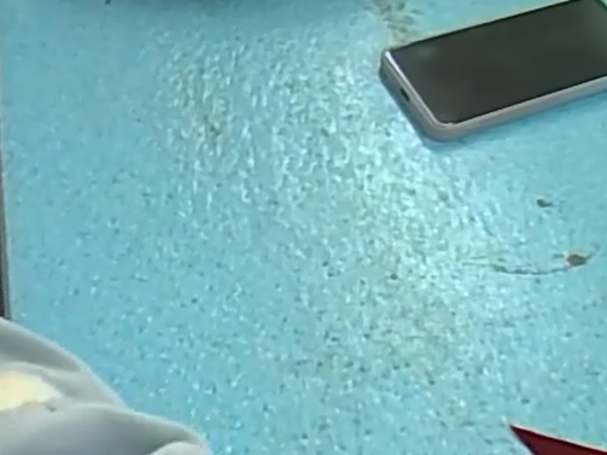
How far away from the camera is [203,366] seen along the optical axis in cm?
36.7

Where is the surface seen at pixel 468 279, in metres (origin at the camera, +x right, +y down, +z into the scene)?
(0.081, 0.025, 0.392)

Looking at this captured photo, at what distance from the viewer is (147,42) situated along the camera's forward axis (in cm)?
49.6

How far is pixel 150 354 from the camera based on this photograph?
0.37 meters

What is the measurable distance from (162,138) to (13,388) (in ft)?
0.67

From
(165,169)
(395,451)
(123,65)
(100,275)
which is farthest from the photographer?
(123,65)

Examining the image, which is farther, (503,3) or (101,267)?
(503,3)

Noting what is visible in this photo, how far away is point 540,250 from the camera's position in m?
0.40

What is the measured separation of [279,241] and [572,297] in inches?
5.76

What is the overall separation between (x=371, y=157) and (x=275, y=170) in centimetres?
5.3

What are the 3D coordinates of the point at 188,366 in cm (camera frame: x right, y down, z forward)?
(-4.9, 6.0, 36.7)

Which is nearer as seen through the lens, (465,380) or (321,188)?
(465,380)

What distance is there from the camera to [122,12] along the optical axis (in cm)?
51.8

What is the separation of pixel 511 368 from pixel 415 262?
0.07 meters

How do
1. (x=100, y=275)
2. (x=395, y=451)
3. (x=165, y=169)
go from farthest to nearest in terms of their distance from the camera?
(x=165, y=169)
(x=100, y=275)
(x=395, y=451)

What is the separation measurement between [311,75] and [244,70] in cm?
4.0

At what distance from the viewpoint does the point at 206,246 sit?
0.41 m

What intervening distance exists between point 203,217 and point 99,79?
0.12 m

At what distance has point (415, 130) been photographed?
0.45 metres

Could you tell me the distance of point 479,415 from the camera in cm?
35.0

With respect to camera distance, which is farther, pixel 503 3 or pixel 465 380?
pixel 503 3

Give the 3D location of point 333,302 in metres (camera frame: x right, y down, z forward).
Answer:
(0.015, 0.035, 0.387)

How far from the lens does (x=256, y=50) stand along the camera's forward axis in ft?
1.62
